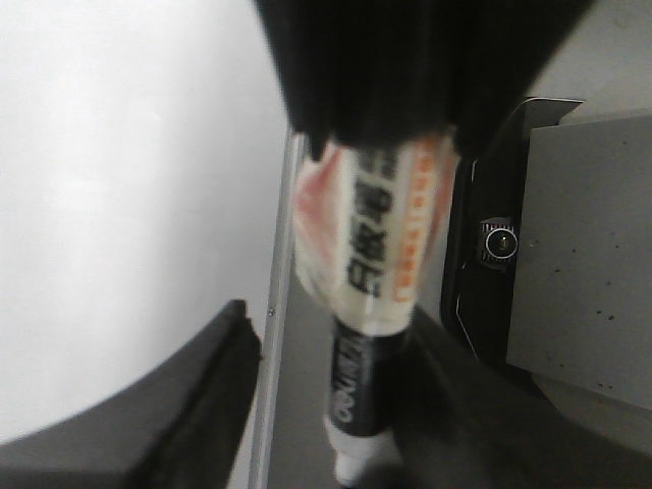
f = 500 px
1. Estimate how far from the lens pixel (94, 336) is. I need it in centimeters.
Around 25.9 centimeters.
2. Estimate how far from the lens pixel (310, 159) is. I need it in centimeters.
Around 8.9 centimeters.
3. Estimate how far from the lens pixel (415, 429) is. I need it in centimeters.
Around 9.8 centimeters.
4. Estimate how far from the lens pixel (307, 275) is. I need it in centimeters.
Around 10.7 centimeters.
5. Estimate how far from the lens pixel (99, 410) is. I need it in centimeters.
Around 7.2 centimeters.
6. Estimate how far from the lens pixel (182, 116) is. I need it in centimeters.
Around 28.8 centimeters.
